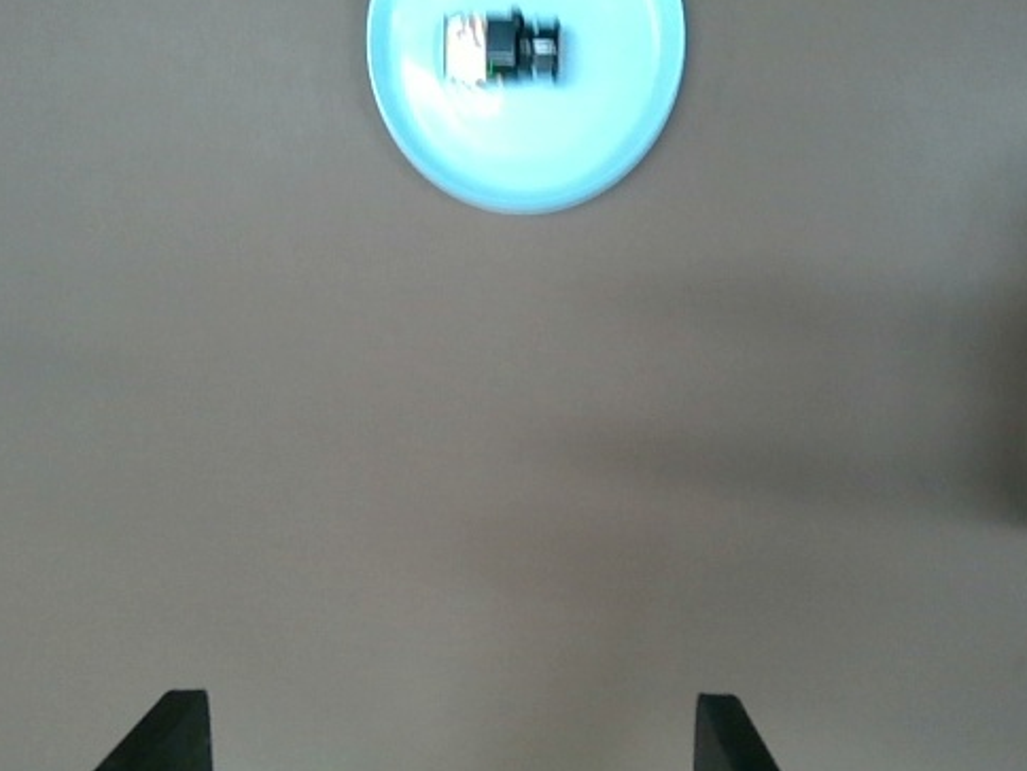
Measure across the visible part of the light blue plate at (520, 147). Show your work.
True span ~ 18.4 cm
Opposite edges: (368, 60), (684, 60)
Span in pixels = 684 - 368 = 316 px
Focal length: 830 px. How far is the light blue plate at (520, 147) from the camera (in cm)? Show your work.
Distance = focal length * true span / span in pixels = 830 * 18.4 / 316 = 48.3 cm
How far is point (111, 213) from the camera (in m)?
0.536
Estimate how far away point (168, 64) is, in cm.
50.7
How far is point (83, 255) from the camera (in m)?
0.546
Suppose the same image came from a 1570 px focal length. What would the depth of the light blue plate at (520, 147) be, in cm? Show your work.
Distance = focal length * true span / span in pixels = 1570 * 18.4 / 316 = 91.4 cm
